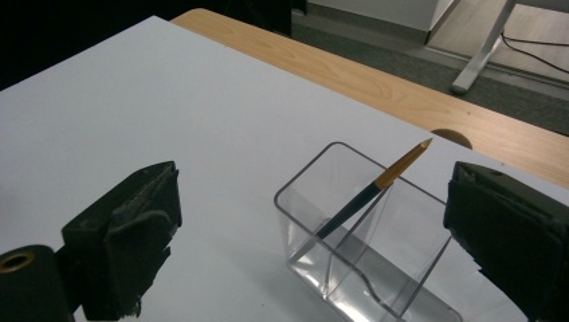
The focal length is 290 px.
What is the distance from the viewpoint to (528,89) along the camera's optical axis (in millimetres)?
1247

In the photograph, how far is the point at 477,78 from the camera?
1.312 m

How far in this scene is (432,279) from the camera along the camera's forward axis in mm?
223

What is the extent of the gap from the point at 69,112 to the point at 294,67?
1.044 feet

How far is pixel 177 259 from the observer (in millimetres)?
250

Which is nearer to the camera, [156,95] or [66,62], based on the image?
[156,95]

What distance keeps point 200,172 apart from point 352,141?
16.6cm

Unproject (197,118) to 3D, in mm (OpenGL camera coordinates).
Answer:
(-106, 52, -360)

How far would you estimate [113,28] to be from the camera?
3.192 feet

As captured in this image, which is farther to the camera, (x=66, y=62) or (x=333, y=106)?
(x=66, y=62)

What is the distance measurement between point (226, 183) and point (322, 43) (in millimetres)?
1463

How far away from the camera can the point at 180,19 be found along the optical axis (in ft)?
1.879

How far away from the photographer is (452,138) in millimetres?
337

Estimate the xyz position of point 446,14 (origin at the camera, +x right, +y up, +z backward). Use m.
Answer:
(0.887, 0.802, -1.583)

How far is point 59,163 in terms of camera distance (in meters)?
0.330

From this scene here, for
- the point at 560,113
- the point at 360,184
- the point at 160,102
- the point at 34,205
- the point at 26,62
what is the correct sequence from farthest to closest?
the point at 560,113, the point at 26,62, the point at 160,102, the point at 34,205, the point at 360,184

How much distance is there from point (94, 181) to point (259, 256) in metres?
0.201
